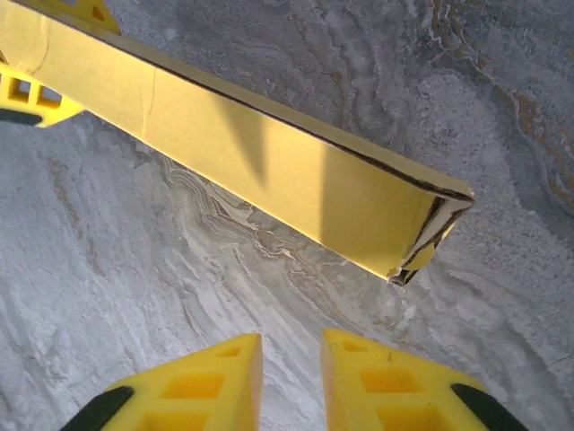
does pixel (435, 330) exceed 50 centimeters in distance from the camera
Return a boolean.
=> false
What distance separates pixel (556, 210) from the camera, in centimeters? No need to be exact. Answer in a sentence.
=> From where the picture was taken, pixel (556, 210) is about 20 centimeters away.
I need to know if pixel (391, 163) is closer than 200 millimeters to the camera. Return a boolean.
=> true
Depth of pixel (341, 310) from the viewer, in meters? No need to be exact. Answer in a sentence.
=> The estimated depth of pixel (341, 310) from the camera is 0.22 meters.
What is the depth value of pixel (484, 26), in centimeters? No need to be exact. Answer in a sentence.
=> In this image, the depth of pixel (484, 26) is roughly 22 centimeters.
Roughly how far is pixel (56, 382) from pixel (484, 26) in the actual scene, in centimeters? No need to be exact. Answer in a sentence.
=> Pixel (484, 26) lies at a distance from pixel (56, 382) of about 40 centimeters.
